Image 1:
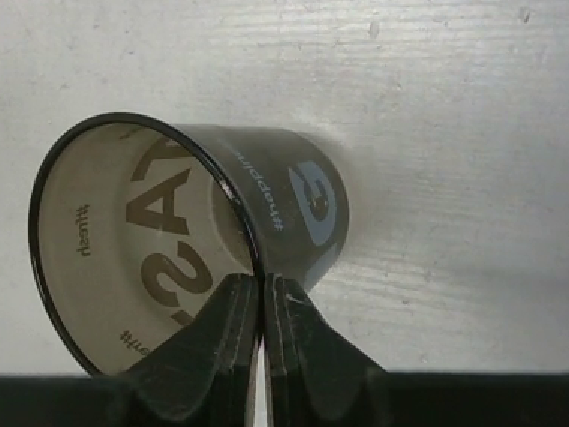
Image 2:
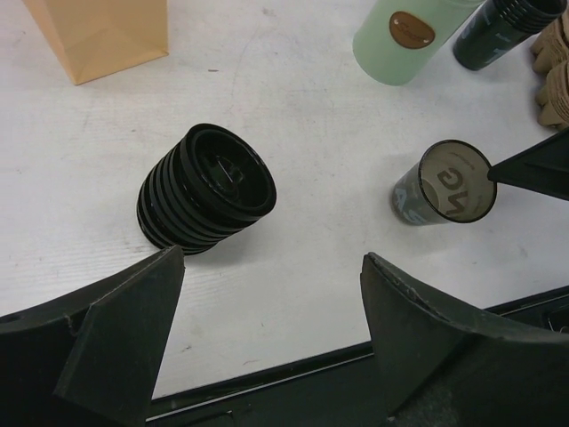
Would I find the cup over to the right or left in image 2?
Right
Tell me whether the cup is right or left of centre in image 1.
Left
